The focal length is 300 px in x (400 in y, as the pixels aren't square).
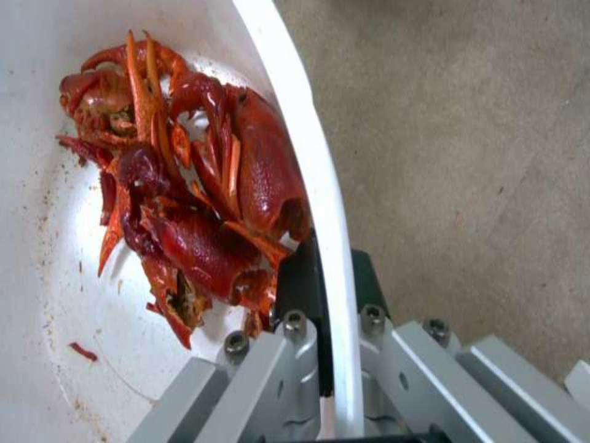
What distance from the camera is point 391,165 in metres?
0.700

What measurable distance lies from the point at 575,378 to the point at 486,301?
0.579ft

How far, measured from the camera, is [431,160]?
0.666 m

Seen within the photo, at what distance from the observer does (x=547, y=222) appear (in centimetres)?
59.7

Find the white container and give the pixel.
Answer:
[320, 166]

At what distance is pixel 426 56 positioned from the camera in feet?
2.142

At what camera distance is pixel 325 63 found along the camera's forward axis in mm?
738

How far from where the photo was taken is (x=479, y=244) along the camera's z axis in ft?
2.116

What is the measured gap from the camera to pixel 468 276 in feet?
2.165

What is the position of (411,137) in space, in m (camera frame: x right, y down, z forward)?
(0.265, -0.142, 0.679)

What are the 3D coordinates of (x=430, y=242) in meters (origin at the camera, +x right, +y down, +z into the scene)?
(0.310, 0.037, 0.683)

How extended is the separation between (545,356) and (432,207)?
32.4cm

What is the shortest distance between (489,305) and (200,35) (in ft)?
2.345

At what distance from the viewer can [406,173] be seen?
68.9cm

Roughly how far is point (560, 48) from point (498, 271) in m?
0.340
